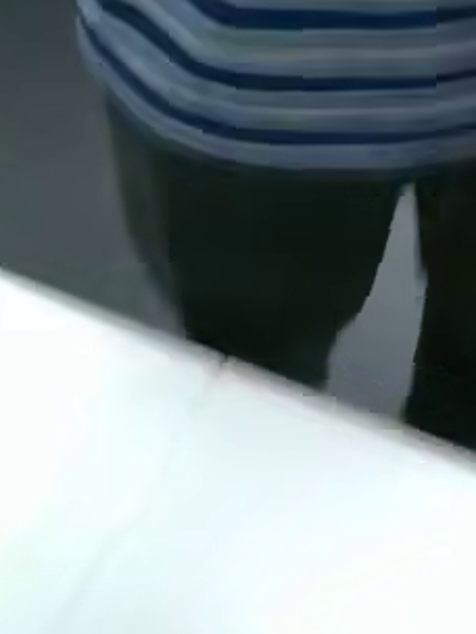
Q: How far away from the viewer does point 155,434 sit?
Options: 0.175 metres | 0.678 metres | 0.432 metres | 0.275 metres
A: 0.432 metres
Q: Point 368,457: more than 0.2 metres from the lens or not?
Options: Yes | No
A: Yes
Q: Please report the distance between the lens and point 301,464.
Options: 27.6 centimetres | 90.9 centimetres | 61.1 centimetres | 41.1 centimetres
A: 41.1 centimetres
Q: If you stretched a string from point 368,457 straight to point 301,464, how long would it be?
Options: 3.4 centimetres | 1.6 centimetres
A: 3.4 centimetres
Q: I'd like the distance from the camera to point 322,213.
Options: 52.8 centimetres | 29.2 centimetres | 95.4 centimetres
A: 52.8 centimetres
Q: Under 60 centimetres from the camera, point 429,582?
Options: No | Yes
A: Yes
